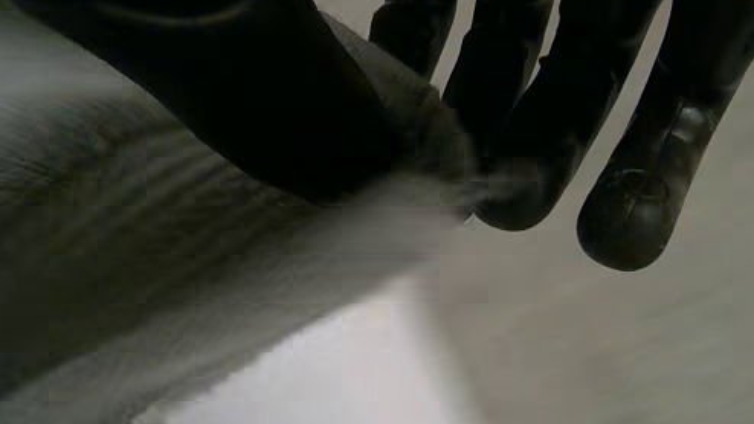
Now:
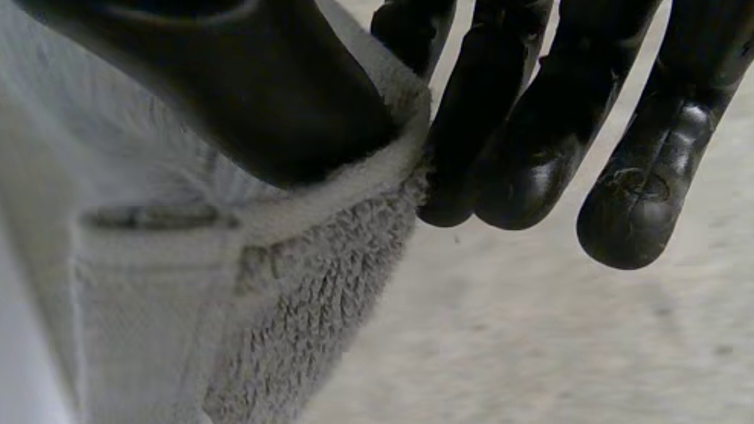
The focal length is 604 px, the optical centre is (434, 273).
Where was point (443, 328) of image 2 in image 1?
[728, 189]
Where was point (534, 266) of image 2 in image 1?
out of view
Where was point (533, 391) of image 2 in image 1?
out of view
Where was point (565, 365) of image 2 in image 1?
out of view
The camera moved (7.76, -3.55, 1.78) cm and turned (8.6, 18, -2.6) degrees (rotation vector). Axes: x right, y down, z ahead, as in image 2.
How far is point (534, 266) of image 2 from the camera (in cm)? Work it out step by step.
In image 1: out of view, so can't triangulate
Depth by eye ≈ 58.5 cm
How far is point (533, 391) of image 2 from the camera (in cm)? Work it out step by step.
In image 1: out of view, so can't triangulate
Depth by eye ≈ 56.9 cm
